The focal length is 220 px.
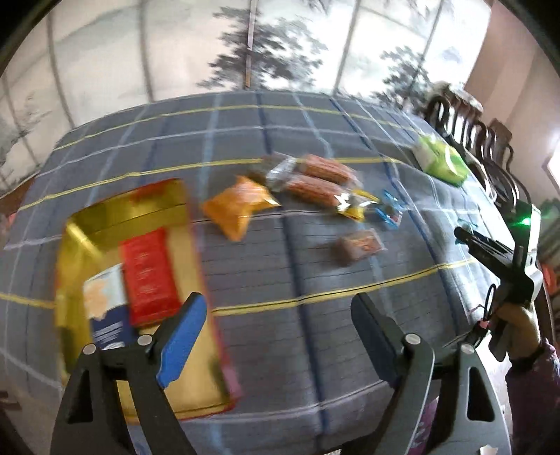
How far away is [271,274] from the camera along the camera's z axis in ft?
0.741

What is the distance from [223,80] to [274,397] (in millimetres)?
1115

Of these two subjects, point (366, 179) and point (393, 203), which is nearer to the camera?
point (393, 203)

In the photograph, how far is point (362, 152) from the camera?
14.41 inches

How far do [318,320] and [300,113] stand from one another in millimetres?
439

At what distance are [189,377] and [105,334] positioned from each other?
97 millimetres

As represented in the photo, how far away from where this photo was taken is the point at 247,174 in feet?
0.922

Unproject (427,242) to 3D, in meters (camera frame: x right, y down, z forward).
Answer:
(0.228, 0.007, 0.274)

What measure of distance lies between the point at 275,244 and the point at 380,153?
31.7cm

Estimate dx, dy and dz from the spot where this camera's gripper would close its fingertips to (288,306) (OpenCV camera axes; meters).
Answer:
(0.009, 0.034, 0.078)

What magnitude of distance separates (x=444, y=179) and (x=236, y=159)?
446 millimetres

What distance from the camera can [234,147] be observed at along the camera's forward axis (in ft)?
1.108

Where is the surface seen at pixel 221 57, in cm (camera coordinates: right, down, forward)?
(-25.6, -80.5, 68.3)

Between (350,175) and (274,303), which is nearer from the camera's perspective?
(274,303)

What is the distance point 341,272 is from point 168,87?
1.104m

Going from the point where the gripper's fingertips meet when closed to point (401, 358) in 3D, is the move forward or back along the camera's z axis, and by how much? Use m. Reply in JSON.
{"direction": "back", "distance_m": 0.070}

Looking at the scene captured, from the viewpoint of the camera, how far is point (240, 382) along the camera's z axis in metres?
0.164

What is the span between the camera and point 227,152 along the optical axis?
0.328m

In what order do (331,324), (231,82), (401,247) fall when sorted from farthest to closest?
(231,82)
(401,247)
(331,324)

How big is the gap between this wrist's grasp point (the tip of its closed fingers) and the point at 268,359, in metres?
0.092

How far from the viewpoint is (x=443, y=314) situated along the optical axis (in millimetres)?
213

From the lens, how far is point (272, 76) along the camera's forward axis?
2.696 feet

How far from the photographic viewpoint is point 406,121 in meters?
0.542

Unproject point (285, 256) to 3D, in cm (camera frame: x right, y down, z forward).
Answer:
(0.7, 2.1, 23.9)

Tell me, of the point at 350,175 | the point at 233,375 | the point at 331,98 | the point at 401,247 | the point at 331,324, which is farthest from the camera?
the point at 331,98

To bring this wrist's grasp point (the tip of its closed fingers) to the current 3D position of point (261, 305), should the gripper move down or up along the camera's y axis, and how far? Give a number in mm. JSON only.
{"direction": "down", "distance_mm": 33}

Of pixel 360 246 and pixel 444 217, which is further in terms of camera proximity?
pixel 444 217
